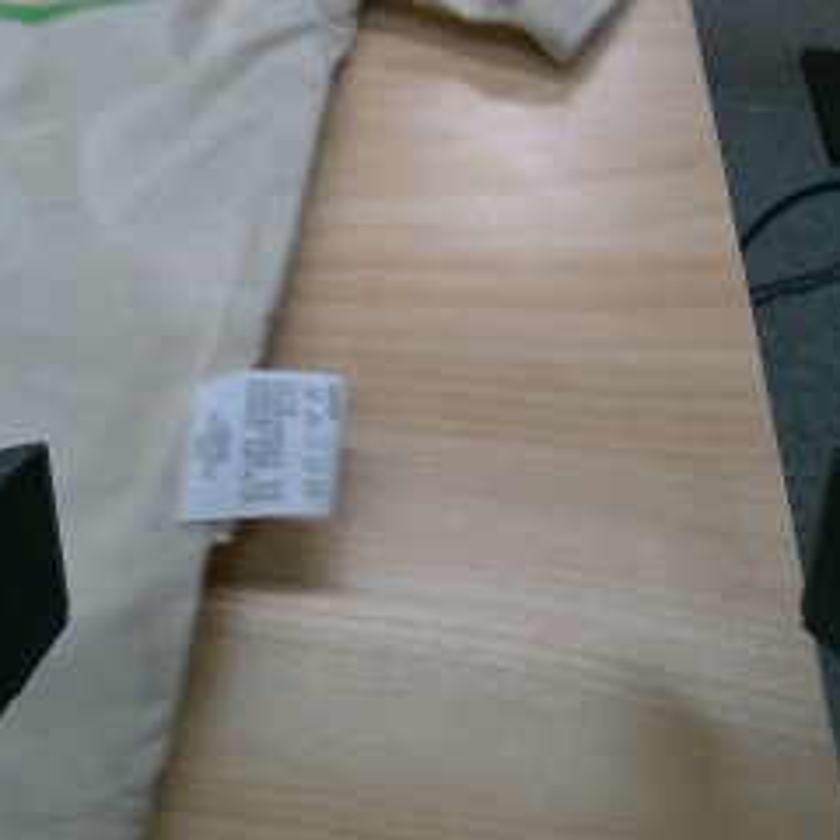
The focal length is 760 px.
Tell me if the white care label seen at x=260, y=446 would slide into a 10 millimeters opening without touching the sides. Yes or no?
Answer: no
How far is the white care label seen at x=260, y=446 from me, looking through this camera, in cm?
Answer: 12.5 centimeters
